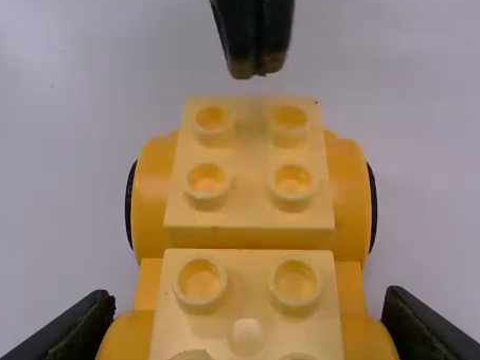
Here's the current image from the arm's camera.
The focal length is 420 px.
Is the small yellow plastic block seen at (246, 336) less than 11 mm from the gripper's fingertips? no
